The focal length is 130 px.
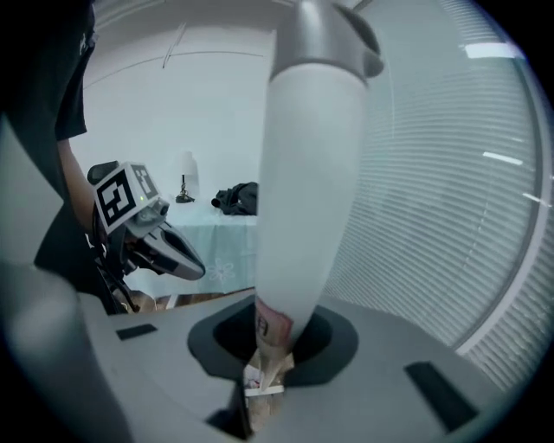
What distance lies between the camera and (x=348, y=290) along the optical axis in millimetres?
615

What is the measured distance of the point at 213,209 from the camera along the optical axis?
73.7 centimetres

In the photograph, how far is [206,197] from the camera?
99.6cm

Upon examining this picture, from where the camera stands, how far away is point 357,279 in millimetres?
569

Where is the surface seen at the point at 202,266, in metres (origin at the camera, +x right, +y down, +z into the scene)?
(-0.121, 0.070, 0.187)

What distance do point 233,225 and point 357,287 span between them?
0.676m

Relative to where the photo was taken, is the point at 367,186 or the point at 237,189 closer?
the point at 367,186

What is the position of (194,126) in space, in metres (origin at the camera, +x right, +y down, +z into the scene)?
(-0.655, -0.752, 0.779)

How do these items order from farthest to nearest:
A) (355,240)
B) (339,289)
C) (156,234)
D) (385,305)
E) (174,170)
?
1. (174,170)
2. (339,289)
3. (355,240)
4. (385,305)
5. (156,234)

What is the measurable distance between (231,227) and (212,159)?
0.704 m

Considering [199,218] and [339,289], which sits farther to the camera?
[339,289]

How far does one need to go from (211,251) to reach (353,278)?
0.718m

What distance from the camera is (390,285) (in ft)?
1.317

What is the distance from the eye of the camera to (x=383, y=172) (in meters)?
0.439

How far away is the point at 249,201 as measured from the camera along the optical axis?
28.35 inches

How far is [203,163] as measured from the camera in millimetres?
902

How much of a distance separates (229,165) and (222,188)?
0.192 metres
